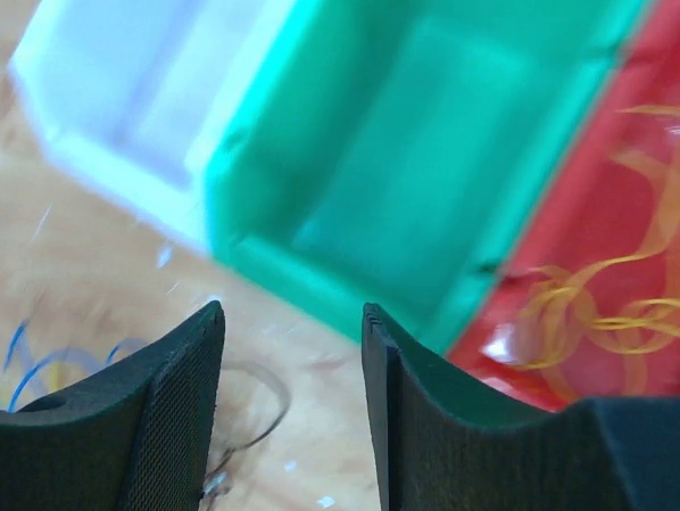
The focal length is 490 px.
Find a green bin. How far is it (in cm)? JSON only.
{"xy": [430, 80], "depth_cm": 26.2}
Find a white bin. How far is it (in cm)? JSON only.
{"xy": [139, 55], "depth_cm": 29.0}
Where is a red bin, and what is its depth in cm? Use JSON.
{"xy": [645, 304], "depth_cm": 23.0}
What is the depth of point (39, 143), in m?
0.323
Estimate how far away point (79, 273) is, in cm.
30.8
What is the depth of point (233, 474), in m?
0.274
